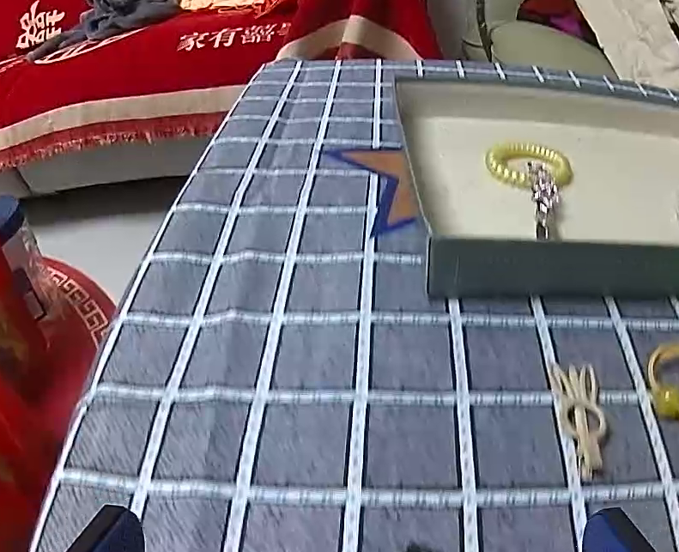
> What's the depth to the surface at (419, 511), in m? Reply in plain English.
The surface at (419, 511) lies at roughly 0.161 m from the camera.
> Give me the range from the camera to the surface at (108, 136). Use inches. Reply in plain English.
In this image, the depth of the surface at (108, 136) is roughly 42.8 in.
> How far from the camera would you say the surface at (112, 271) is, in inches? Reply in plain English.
Along the camera's viewing axis, the surface at (112, 271) is 46.1 in out.
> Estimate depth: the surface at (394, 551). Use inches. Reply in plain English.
From the lens, the surface at (394, 551) is about 5.9 in away.
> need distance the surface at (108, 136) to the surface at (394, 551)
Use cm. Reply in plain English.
A string stretched from the surface at (108, 136) to the surface at (394, 551) would measure 115.3 cm.
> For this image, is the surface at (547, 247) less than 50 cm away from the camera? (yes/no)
yes
